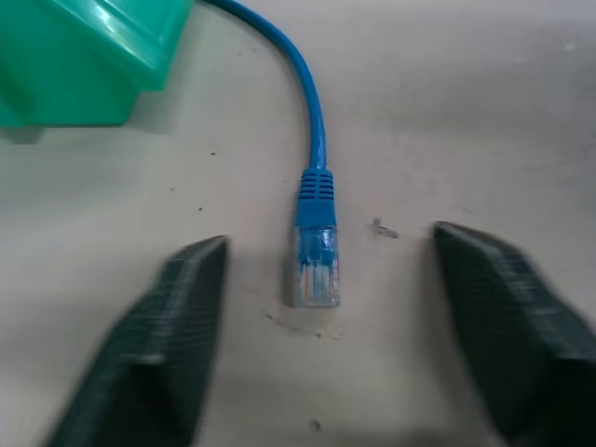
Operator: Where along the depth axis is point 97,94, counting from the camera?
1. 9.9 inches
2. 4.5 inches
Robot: 2
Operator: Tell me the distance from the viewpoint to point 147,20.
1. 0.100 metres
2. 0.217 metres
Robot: 1
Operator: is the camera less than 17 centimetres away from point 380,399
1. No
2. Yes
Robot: 2
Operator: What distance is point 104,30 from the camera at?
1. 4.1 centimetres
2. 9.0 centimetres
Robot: 2
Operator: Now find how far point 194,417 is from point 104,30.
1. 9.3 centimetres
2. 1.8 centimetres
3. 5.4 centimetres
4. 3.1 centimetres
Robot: 1
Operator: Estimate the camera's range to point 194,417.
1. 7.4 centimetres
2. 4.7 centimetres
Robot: 1
